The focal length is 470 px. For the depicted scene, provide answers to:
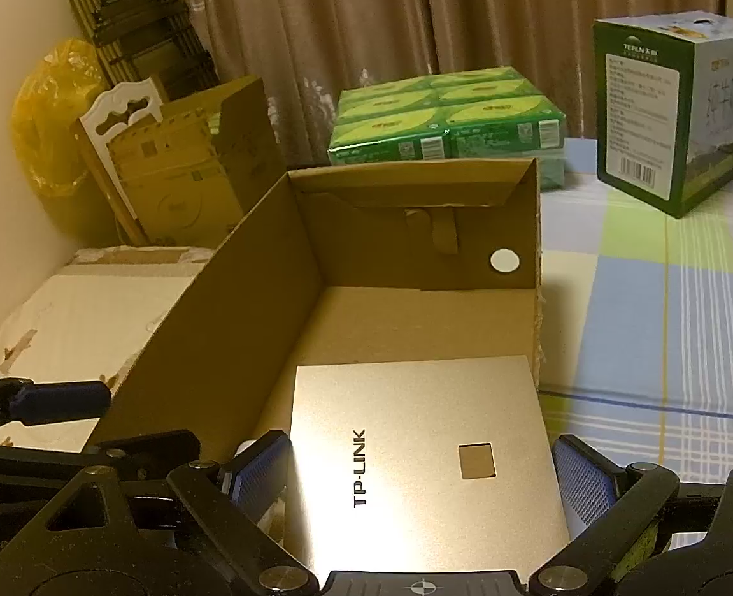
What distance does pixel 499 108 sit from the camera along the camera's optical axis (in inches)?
19.80

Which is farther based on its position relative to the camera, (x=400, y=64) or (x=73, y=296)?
(x=400, y=64)

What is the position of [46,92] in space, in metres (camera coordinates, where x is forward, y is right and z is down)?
(1.078, -0.966, -0.612)

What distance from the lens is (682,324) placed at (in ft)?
1.10

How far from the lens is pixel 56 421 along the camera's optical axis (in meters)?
0.18

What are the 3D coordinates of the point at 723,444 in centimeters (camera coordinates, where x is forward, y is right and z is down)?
(24.6, 24.2, 9.8)

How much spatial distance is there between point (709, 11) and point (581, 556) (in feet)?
4.96

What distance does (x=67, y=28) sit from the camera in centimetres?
123.0

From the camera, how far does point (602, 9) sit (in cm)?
106.2

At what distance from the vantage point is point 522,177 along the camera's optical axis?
1.096 ft

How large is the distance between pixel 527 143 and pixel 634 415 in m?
0.32

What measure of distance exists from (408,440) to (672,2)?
1.50 metres

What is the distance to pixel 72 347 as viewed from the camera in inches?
41.02

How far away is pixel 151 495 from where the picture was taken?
8.3cm

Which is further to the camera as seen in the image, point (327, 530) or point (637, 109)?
point (637, 109)

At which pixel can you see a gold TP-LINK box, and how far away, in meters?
(423,459), 0.131 meters

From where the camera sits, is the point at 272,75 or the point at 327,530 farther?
the point at 272,75

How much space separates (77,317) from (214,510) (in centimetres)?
131.8
